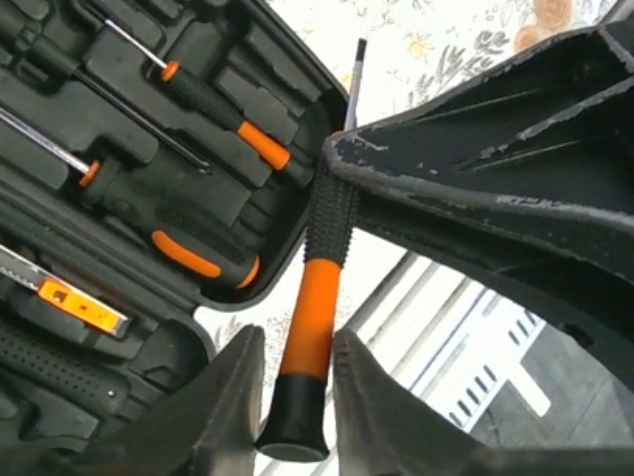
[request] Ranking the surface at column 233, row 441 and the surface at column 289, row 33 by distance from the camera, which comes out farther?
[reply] surface at column 289, row 33
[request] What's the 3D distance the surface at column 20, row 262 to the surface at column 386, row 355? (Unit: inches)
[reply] 9
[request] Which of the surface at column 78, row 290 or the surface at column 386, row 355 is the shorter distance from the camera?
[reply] surface at column 78, row 290
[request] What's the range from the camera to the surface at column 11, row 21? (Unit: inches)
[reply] 10
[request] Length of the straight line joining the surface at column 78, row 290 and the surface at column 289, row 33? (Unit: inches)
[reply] 7
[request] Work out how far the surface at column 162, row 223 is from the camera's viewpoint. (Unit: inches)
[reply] 11
